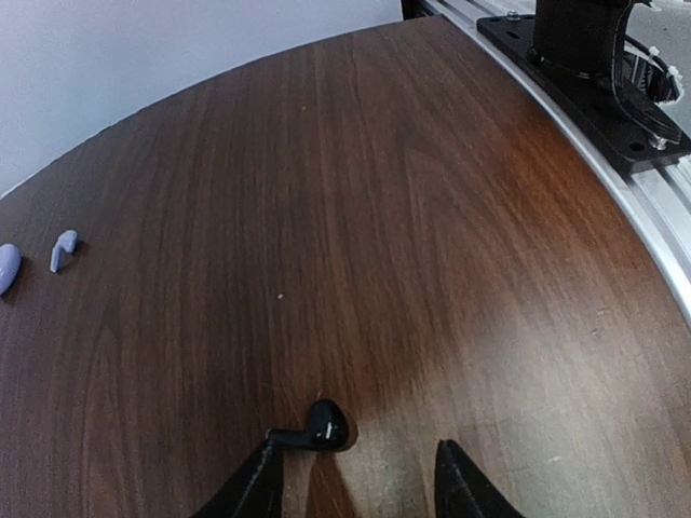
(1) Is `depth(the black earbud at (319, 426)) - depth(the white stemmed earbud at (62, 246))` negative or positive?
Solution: negative
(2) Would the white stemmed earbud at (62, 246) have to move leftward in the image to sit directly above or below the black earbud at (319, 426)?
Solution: no
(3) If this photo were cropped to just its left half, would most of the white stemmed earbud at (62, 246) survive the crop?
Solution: yes
